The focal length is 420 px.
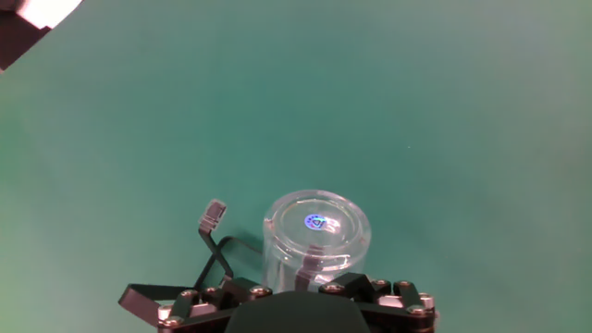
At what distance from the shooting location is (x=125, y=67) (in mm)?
479

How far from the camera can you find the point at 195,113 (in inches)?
18.12

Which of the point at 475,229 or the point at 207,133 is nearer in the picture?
the point at 475,229

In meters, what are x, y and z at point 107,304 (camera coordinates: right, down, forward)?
(-0.189, 0.130, 0.414)

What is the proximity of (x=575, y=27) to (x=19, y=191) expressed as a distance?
62.9 cm

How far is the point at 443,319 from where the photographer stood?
39.0 cm

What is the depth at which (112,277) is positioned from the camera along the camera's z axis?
42.0 cm

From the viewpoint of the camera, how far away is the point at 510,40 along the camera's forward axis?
1.500 ft

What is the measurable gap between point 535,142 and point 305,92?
0.242 meters

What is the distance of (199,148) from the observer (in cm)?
45.0

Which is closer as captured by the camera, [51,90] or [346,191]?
[346,191]

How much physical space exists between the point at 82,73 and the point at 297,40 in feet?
0.815

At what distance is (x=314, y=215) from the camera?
290 mm

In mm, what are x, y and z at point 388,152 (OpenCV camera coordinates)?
(93, -21, 435)

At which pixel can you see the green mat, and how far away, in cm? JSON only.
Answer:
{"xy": [371, 102], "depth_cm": 45.0}

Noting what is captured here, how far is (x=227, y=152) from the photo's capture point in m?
0.447

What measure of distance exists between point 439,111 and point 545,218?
14.6cm

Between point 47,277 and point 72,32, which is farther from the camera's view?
point 72,32
